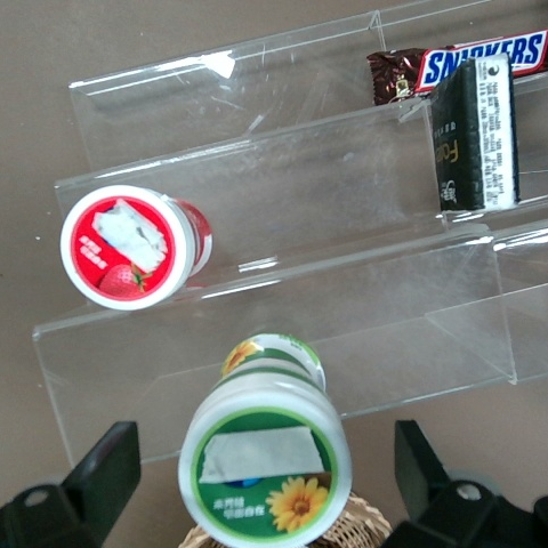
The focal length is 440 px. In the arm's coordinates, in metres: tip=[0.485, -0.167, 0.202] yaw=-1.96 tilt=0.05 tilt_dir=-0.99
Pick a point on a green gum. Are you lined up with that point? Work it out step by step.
Green gum: at (265, 461)
Where the gripper would land: (268, 425)
Error right in the image ≈ 0.000 m
Error up in the image ≈ -0.001 m
Image right, in the arm's axes = (cos(yaw), sin(yaw)) = (cos(-1.96), sin(-1.96)) = (-0.379, -0.925)
Image up, in the arm's axes = (-sin(yaw), cos(yaw)) = (0.925, -0.379)
Move = error right × image right + error up × image up = 0.000 × (-0.379, -0.925) + (-0.001) × (0.925, -0.379) = (-0.001, 0.000) m
Target = tip + move = (0.485, -0.167) + (-0.001, 0.000) = (0.484, -0.167) m
Length of the move = √((-0.001)² + 0.000²) = 0.001 m
Lined up (within 0.02 m)? 0.001 < 0.02, so yes
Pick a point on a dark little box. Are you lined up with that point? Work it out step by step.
Dark little box: at (475, 134)
Where the gripper would land: (268, 425)
Error right in the image ≈ 0.102 m
Error up in the image ≈ 0.114 m
Image right, in the arm's axes = (cos(yaw), sin(yaw)) = (cos(-1.96), sin(-1.96)) = (-0.379, -0.925)
Image up, in the arm's axes = (-sin(yaw), cos(yaw)) = (0.925, -0.379)
Move = error right × image right + error up × image up = 0.102 × (-0.379, -0.925) + 0.114 × (0.925, -0.379) = (0.067, -0.138) m
Target = tip + move = (0.485, -0.167) + (0.067, -0.138) = (0.552, -0.305) m
Length of the move = √(0.067² + (-0.138)²) = 0.153 m
Lined up (within 0.02 m)? 0.153 ≥ 0.02, so no
